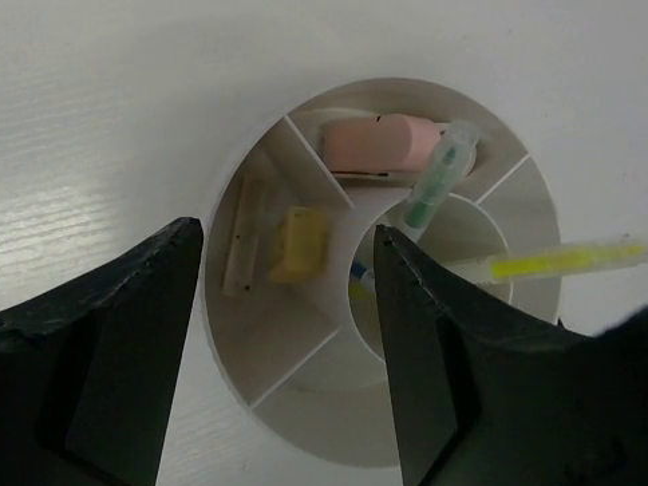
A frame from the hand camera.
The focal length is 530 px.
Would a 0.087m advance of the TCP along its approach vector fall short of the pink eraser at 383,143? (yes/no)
No
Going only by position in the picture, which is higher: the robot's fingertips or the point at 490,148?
The point at 490,148
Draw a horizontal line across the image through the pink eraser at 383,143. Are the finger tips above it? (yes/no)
No
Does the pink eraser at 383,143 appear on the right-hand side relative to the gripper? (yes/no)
Yes
